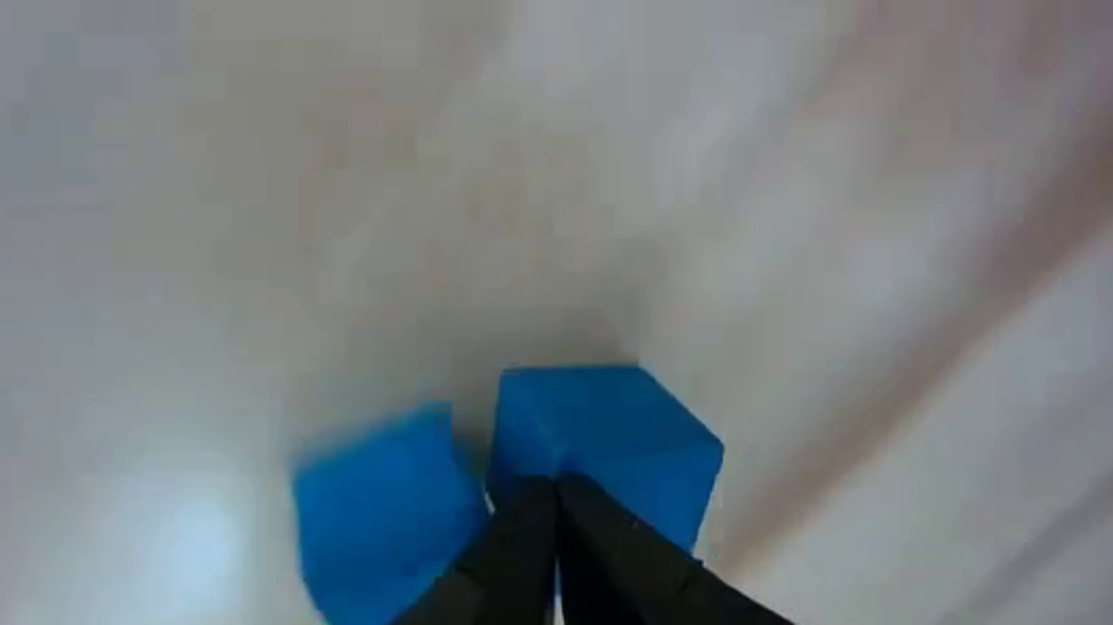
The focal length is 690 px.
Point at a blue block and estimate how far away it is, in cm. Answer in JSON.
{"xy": [393, 511], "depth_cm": 11.6}
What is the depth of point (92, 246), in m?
0.10
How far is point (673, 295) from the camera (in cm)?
12.9
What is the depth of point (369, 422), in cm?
12.4
